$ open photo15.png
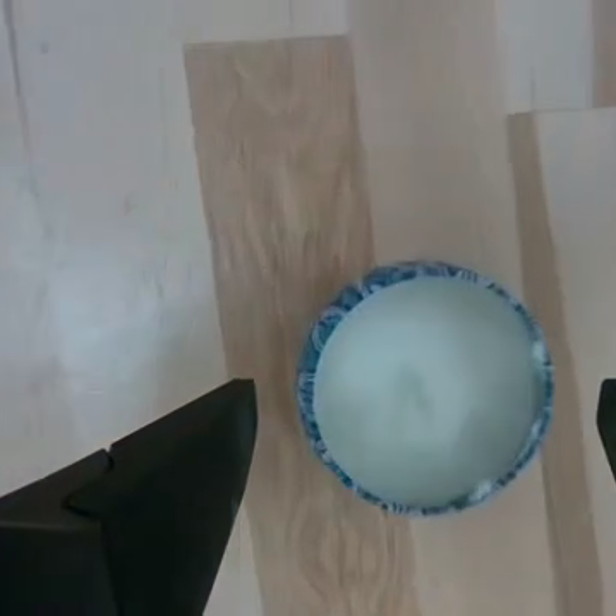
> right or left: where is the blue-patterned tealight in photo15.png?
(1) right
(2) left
(1)
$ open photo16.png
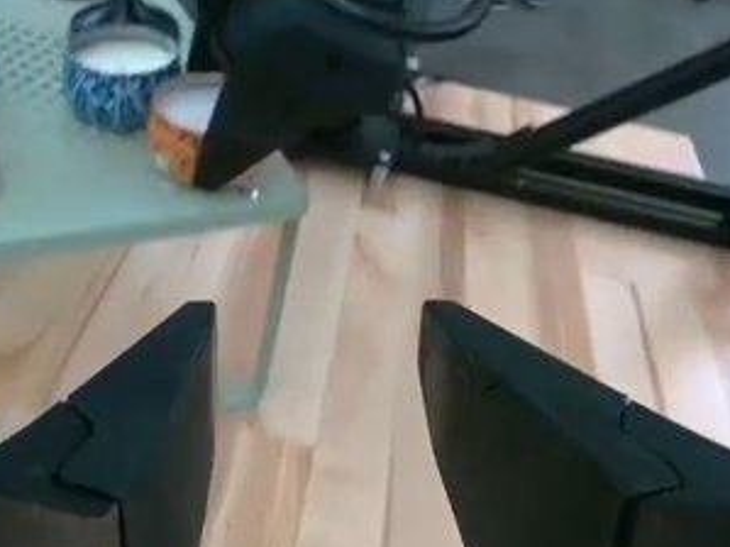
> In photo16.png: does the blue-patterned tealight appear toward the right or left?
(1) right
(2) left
(2)
